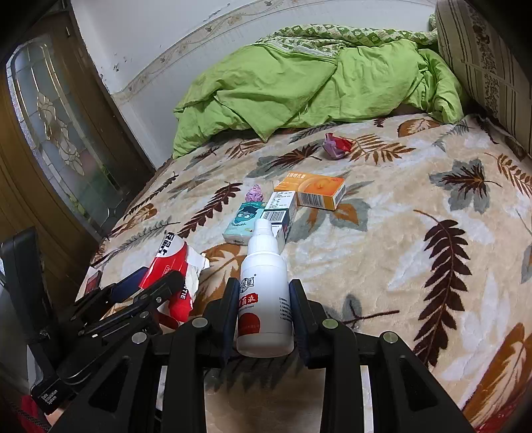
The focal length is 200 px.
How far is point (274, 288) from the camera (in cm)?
10.4
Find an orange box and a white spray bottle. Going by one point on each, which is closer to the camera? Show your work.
Orange box: at (320, 191), depth ≈ 26.6 cm
White spray bottle: at (265, 316), depth ≈ 9.4 cm
Compare the depths: 9.4 < 26.6
Closer to the camera: white spray bottle
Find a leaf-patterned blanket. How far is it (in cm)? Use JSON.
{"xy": [424, 251], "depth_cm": 16.3}
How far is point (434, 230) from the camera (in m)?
0.172
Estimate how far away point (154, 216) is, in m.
0.466
